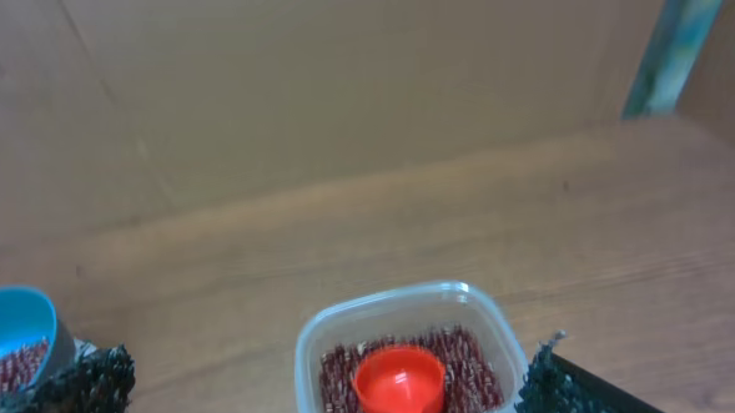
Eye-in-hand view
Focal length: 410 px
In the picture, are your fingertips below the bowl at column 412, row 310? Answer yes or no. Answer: Yes
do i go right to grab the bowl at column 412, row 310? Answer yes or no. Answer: Yes
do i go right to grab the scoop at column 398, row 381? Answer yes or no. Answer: Yes
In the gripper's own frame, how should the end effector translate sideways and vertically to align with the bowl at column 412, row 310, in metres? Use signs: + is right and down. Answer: (0.064, 0.132)
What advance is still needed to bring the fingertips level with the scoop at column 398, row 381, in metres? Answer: 0.163
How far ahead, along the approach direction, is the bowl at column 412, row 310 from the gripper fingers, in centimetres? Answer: 20.2
